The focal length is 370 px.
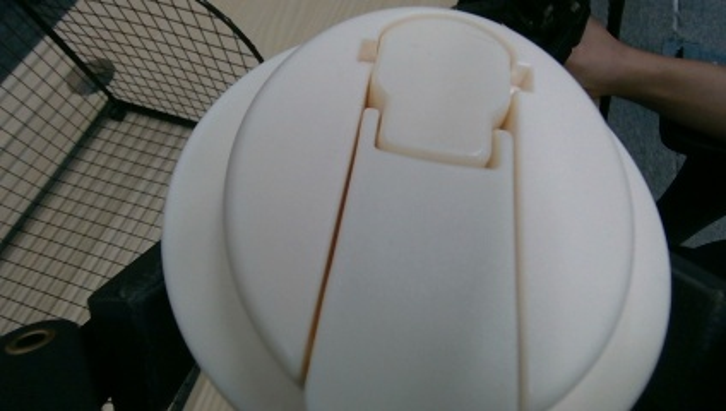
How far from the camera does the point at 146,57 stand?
0.411 meters

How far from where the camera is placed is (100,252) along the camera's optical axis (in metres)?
0.317

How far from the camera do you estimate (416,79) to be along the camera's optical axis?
0.065 meters

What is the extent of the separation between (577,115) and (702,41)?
1.632m

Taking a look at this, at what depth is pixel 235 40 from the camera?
38.6 centimetres

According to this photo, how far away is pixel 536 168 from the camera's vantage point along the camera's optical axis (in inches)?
2.30

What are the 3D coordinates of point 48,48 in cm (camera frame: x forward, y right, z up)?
(41.1, -35.0, 17.5)

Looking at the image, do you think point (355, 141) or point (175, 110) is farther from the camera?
point (175, 110)

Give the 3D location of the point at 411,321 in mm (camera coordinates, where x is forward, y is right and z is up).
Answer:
(49, 6, -15)

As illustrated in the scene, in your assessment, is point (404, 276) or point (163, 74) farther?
point (163, 74)

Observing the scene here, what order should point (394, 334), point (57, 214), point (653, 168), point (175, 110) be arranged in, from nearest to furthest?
1. point (394, 334)
2. point (57, 214)
3. point (175, 110)
4. point (653, 168)

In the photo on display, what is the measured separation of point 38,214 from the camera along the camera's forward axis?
0.331m

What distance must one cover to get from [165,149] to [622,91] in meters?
0.437

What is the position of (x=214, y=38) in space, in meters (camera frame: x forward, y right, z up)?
(0.421, -0.169, 0.191)

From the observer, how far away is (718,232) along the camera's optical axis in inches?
39.28

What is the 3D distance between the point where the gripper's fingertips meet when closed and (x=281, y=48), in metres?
0.364

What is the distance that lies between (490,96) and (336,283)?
41 millimetres

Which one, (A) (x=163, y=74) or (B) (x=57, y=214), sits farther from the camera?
(A) (x=163, y=74)

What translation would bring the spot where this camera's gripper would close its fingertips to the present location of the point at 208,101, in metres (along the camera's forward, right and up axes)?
(0.273, -0.171, 0.116)

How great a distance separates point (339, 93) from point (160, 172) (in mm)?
341

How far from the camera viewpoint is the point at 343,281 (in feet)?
0.167

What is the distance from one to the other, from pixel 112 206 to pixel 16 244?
81 millimetres

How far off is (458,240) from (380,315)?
0.60 inches

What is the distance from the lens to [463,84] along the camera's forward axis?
2.54 inches

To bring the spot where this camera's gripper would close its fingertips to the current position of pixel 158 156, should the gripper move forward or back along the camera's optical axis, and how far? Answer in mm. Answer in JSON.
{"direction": "forward", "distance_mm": 242}

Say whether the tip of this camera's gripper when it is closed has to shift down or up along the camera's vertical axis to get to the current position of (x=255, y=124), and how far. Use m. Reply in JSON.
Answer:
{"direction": "up", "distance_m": 0.021}

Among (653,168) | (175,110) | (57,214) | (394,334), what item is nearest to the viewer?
(394,334)
